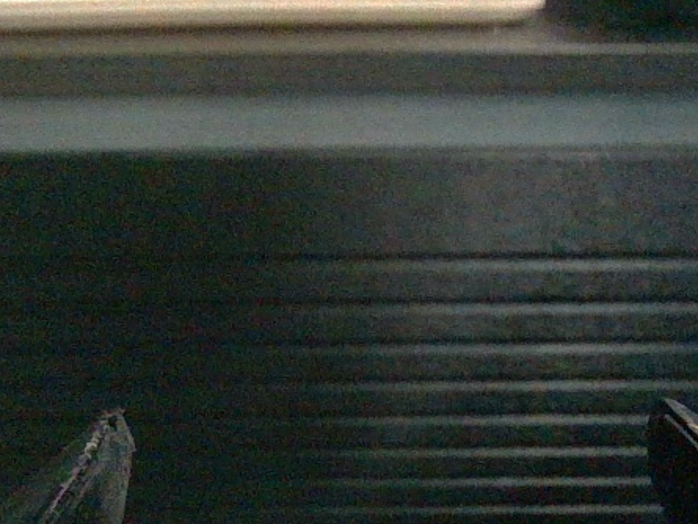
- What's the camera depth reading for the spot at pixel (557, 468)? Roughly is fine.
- 33cm
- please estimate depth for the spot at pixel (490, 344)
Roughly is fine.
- 30cm
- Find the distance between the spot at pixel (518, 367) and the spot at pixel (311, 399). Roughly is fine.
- 10cm
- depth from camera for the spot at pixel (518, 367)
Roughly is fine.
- 31cm
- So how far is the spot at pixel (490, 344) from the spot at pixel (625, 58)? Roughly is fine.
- 13cm
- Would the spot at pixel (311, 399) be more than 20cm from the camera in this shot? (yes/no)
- yes
